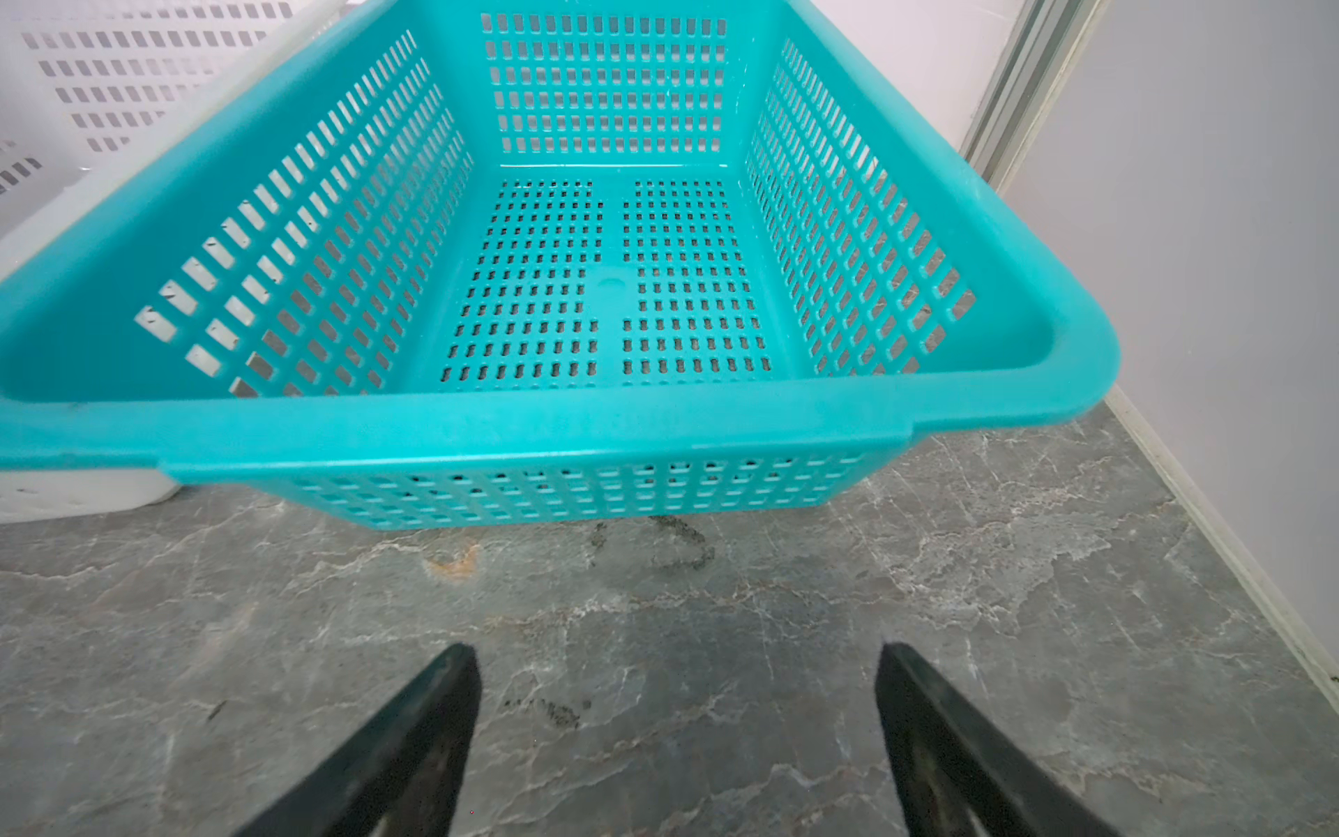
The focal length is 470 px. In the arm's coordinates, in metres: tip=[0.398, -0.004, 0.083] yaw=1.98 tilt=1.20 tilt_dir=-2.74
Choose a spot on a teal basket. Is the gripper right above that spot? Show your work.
Teal basket: pixel (579, 434)
Spot straight below the gripper: (671, 735)
Gap right in the picture ≈ -0.016 m
Gap up in the picture ≈ 0.030 m
Picture right, in the arm's axes = (cos(yaw), sin(yaw)) = (cos(1.98), sin(1.98)) = (-0.398, 0.917)
Picture up, in the arm's axes = (-sin(yaw), cos(yaw)) = (-0.917, -0.398)
Move = gap right · picture right + gap up · picture up = -0.016 · (-0.398, 0.917) + 0.030 · (-0.917, -0.398) = (-0.021, -0.027) m
New position = tip + move = (0.398, -0.004) + (-0.021, -0.027) = (0.377, -0.031) m
Distance to move = √((-0.021)² + (-0.027)²) = 0.034 m
Lined up (within 0.02 m)? 0.034 ≥ 0.02, so no
